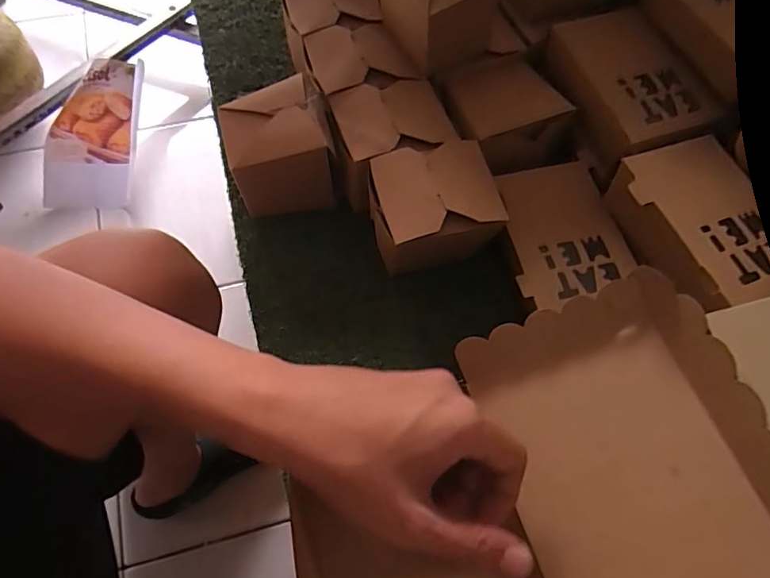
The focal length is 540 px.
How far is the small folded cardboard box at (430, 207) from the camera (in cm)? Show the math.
Edge pixels: (371, 217), (497, 188)
Physical size ~ 11.0 cm
Size in pixels = sqrt((497 - 371)**2 + (217 - 188)**2) = 129 px
Depth = focal length * physical size / size in pixels = 540 * 11.0 / 129 = 46.0 cm
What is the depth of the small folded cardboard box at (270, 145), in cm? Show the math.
Edge pixels: (264, 88), (292, 214)
Physical size ~ 11.5 cm
Size in pixels = sqrt((292 - 264)**2 + (214 - 88)**2) = 129 px
Depth = focal length * physical size / size in pixels = 540 * 11.5 / 129 = 48.1 cm
